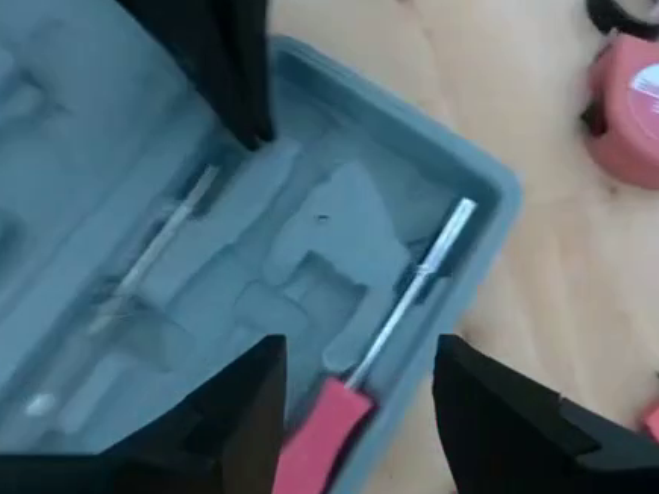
[INFO] Euclidean distance to the round pink tape measure located at (656, 106) from fingertips (cm): 19.4
